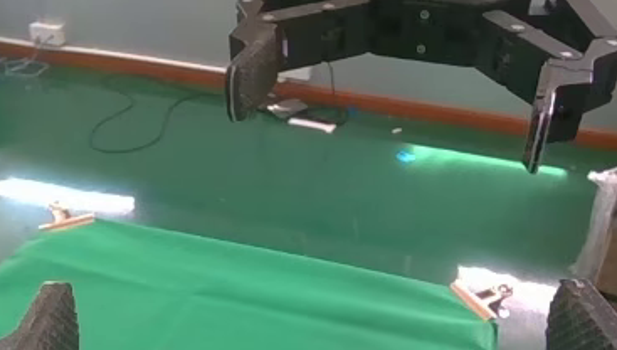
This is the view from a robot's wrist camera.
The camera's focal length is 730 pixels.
Q: How far does the point at column 93, row 39 lie from the point of view of this shot?
[a] 5.69 m
[b] 3.73 m
[c] 8.68 m
A: b
Q: Is it the case that the point at column 407, row 259 lies farther from the camera than the point at column 128, row 298?
[a] Yes
[b] No
A: a
Q: whats closer to the camera the point at column 486, row 172 or the point at column 478, row 248
[a] the point at column 486, row 172
[b] the point at column 478, row 248
A: b
Q: Please report the distance between the lens and the point at column 195, row 187.
[a] 4.11 m
[b] 6.16 m
[c] 2.74 m
[d] 1.82 m
A: c
